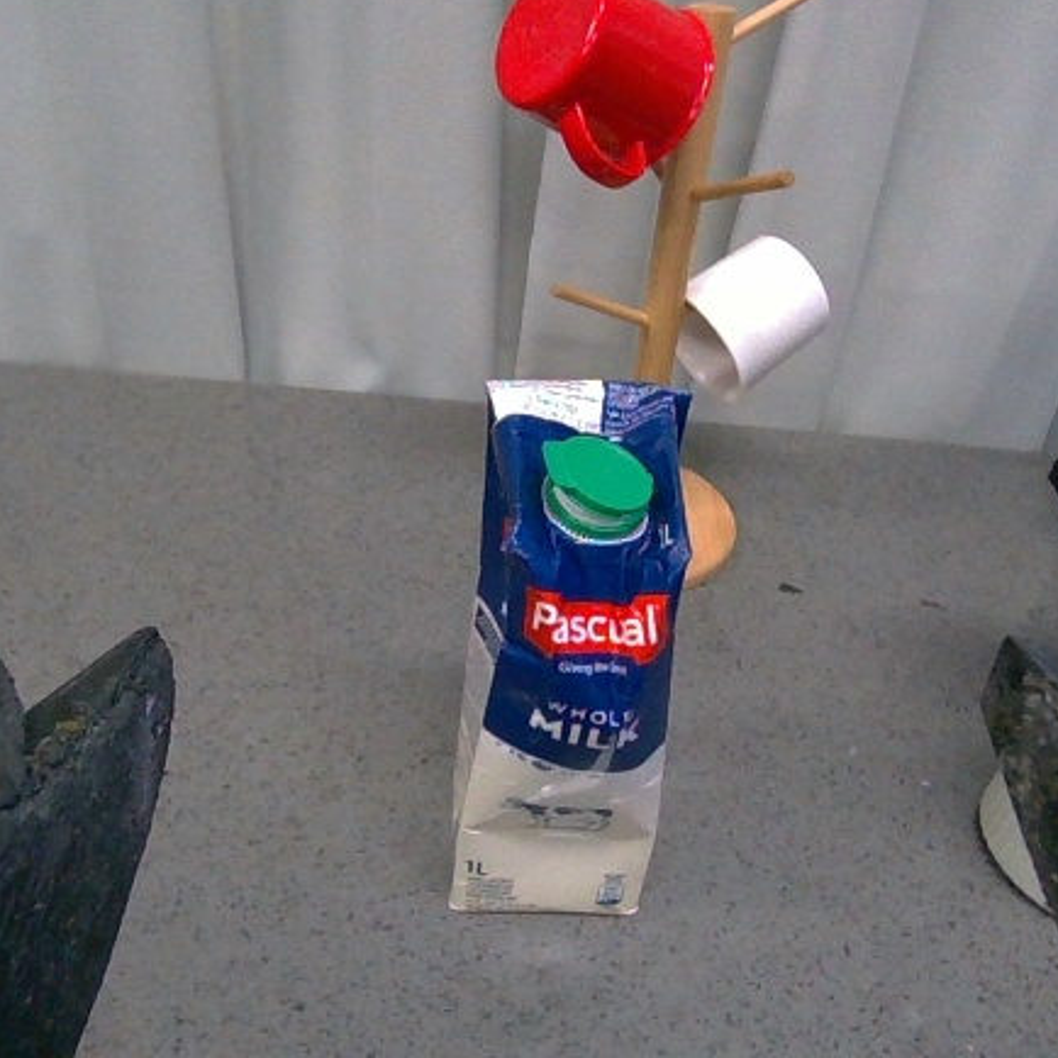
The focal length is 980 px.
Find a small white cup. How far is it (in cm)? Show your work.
Location: (756, 303)
Opposite edges: (709, 268), (782, 359)
Size in the image = √((782 − 709)² + (359 − 268)²) = 117 px
Real size ≈ 6.3 cm
Distance from the camera = focal length × real size / size in the image = 980 × 6.3 / 117 = 52.8 cm
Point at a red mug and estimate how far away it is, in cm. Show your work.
Location: (610, 64)
Opposite edges: (504, 20), (692, 123)
Size in the image = √((692 − 504)² + (123 − 20)²) = 214 px
Real size ≈ 9.4 cm
Distance from the camera = focal length × real size / size in the image = 980 × 9.4 / 214 = 43.0 cm
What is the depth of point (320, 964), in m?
0.357
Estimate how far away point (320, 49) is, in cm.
59.5
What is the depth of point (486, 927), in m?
0.373
